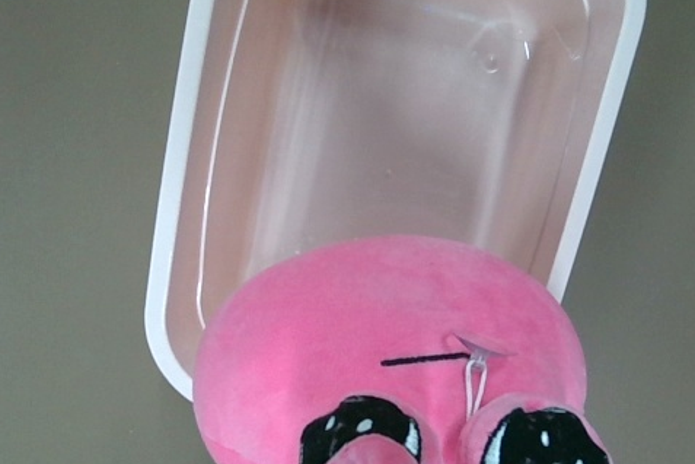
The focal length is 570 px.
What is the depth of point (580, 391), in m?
0.217
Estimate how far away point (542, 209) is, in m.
0.388
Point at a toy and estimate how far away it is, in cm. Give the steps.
Pixel: (392, 362)
Edges: (195, 368), (584, 418)
Size in the image = sqrt((584 - 195)^2 + (418 - 368)^2) = 392 px
True size ≈ 14.9 cm
Depth = focal length * true size / size in the image = 570 * 14.9 / 392 = 21.7 cm
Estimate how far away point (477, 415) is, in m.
0.187
